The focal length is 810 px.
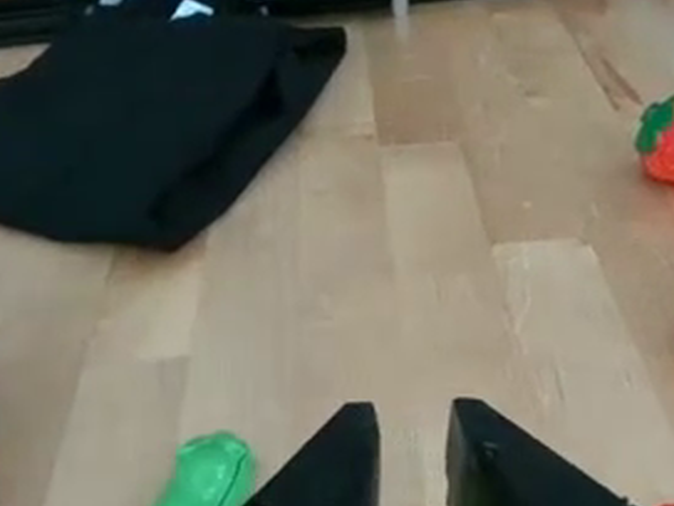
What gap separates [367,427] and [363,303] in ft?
0.881

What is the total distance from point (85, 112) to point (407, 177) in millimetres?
204

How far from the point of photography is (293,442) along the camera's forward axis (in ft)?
0.999

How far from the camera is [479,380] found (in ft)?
1.051

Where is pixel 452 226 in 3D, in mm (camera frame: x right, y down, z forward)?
(57, -12, 402)

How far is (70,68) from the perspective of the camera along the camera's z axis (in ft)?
1.802

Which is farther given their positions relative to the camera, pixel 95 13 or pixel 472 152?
pixel 95 13

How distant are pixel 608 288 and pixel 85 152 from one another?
11.43 inches

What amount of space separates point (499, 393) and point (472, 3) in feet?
1.278

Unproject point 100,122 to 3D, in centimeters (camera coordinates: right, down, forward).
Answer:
(-14.1, -7.7, 48.4)

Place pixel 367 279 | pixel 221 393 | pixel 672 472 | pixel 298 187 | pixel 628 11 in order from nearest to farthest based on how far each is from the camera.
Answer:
pixel 672 472, pixel 221 393, pixel 367 279, pixel 298 187, pixel 628 11

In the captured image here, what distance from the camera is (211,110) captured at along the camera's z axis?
0.479m

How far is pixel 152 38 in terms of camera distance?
0.555m

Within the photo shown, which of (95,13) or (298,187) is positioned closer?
(298,187)

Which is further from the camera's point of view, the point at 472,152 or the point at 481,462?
the point at 472,152

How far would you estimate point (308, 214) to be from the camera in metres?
0.423

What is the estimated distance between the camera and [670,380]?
0.311 meters

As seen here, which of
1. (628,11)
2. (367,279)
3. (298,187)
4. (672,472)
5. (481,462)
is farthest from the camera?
(628,11)

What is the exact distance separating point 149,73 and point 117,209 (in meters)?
0.148

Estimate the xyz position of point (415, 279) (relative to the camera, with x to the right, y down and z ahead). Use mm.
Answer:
(36, 13, 373)

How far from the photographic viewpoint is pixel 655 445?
0.942ft

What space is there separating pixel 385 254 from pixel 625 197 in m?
0.128

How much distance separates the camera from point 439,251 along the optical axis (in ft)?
1.274
